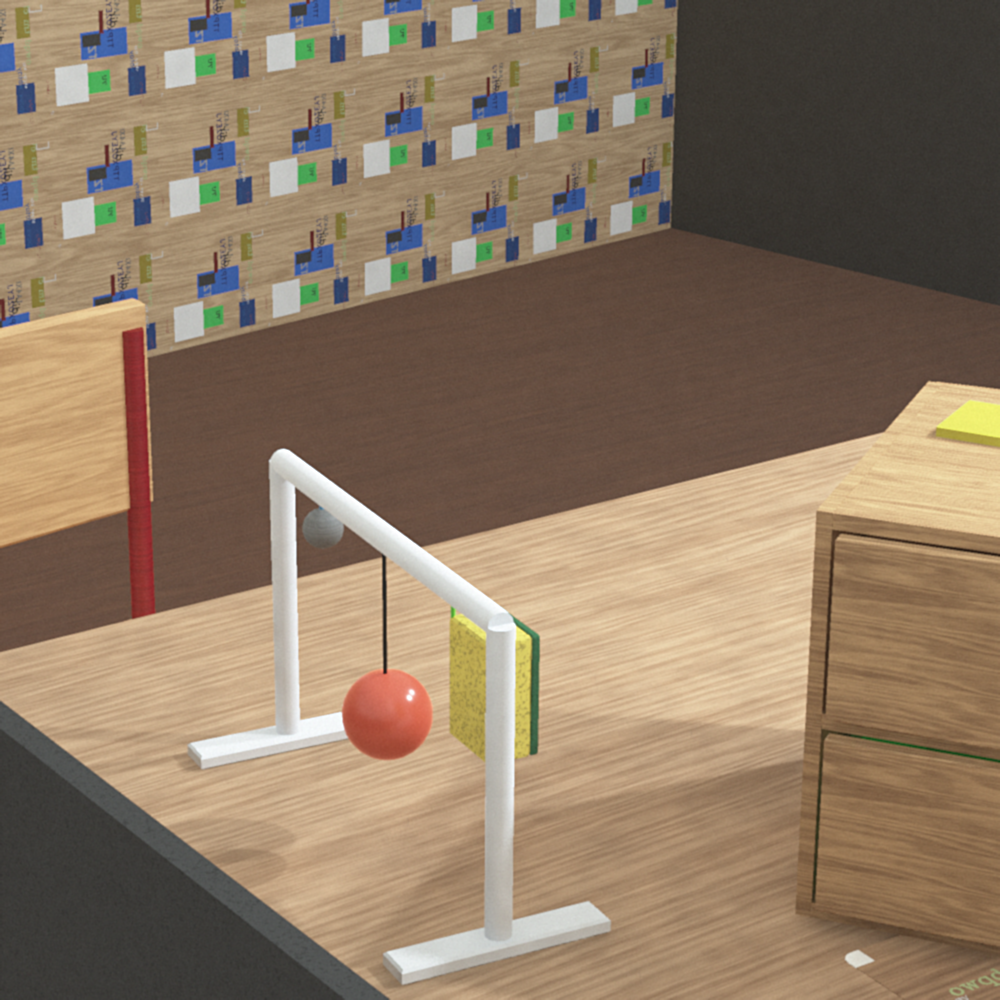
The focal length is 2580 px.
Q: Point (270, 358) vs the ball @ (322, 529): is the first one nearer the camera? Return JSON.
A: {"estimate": false}
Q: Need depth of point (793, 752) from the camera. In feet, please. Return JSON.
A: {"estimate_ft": 6.8}
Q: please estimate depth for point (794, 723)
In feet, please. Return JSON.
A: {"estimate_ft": 7.0}
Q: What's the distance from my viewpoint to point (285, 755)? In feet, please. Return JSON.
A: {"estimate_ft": 6.7}
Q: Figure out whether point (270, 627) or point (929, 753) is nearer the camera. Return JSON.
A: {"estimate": "point (929, 753)"}
